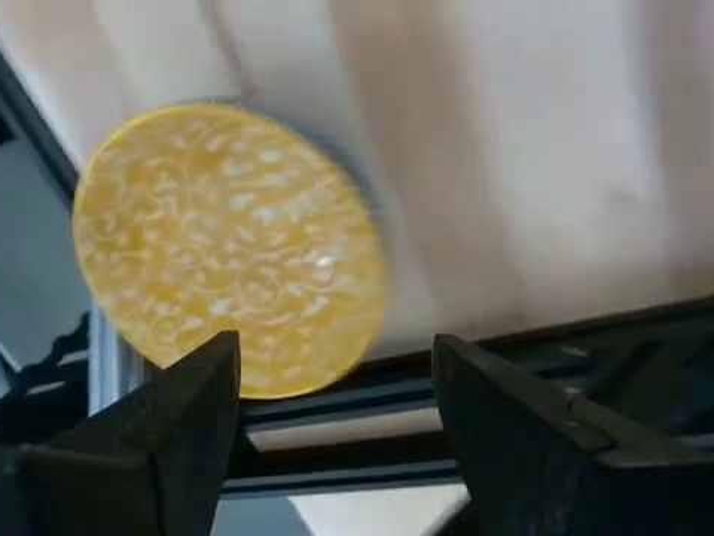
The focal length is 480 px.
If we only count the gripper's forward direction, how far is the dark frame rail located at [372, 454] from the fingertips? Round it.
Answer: 8 centimetres
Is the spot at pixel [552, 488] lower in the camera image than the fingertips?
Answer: yes
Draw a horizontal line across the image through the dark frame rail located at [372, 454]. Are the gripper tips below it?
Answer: no
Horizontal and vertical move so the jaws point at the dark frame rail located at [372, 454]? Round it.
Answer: 2 centimetres to the right / 10 centimetres down
